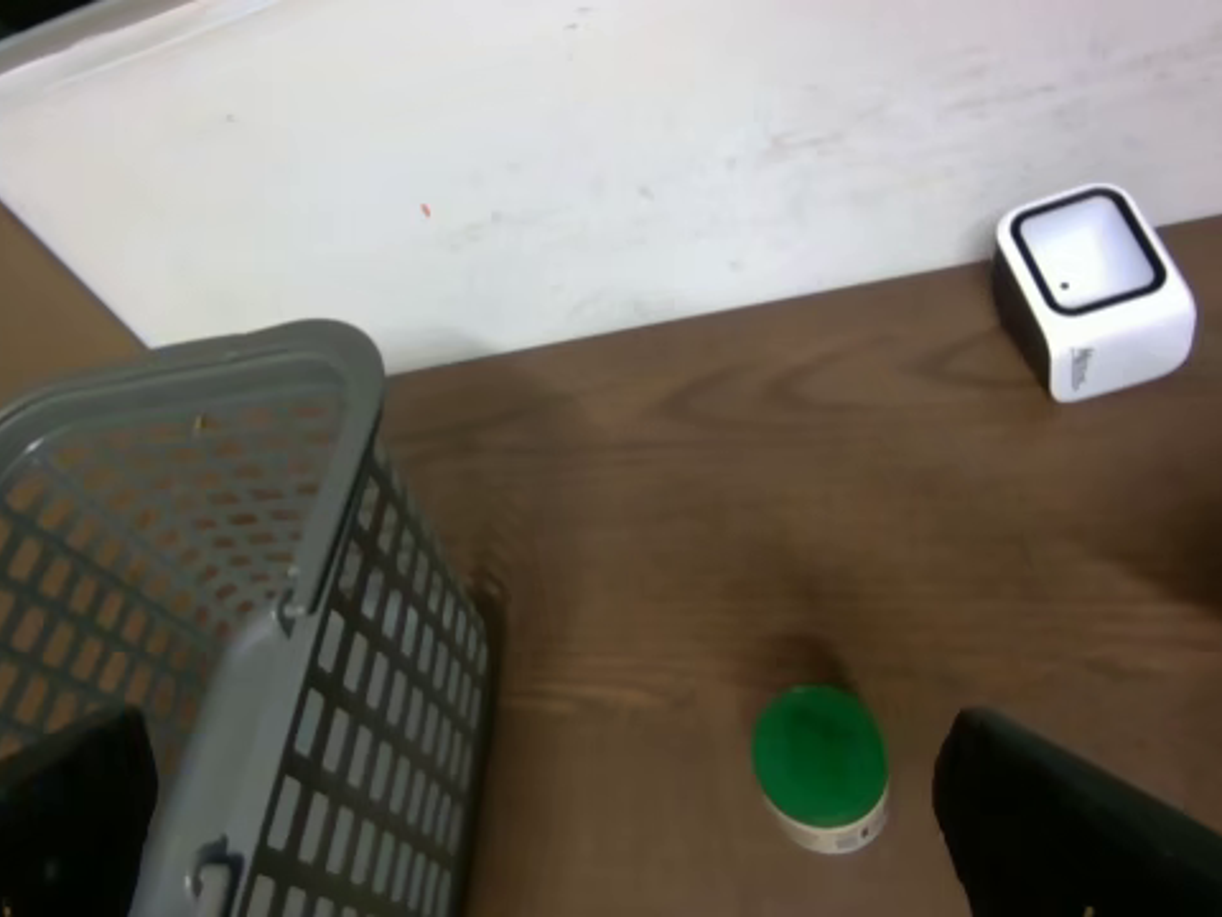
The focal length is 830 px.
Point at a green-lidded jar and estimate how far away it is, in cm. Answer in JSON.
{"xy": [818, 739], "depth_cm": 41.4}
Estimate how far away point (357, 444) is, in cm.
36.4
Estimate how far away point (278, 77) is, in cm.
59.7
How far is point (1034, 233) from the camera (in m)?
0.55
